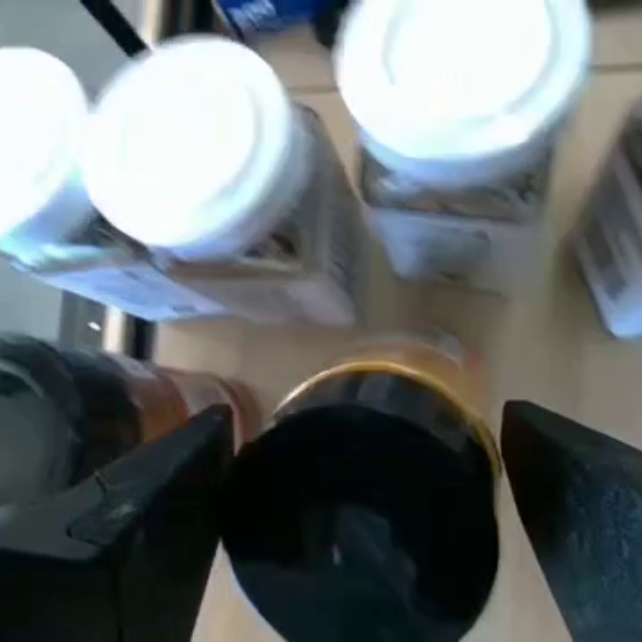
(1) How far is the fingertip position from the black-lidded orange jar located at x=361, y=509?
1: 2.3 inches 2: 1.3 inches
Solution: 2: 1.3 inches
